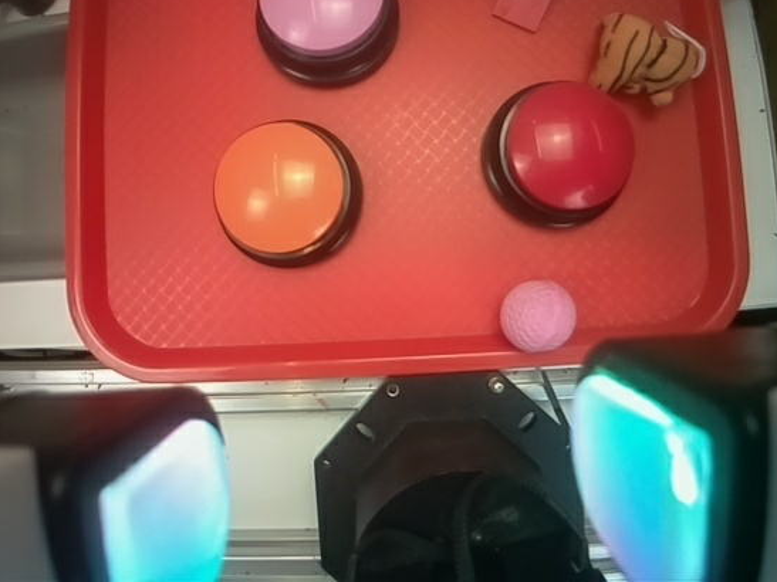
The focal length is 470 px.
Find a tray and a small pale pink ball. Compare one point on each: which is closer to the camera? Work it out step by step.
Tray: pixel (402, 328), depth ≈ 28.6 cm
Small pale pink ball: pixel (539, 315), depth ≈ 25.2 cm
Depths: 25.2 < 28.6
Answer: small pale pink ball
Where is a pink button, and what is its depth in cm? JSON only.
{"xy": [325, 0], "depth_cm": 25.9}
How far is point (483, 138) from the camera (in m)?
0.29
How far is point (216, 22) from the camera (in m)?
0.29
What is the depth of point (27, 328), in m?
0.28
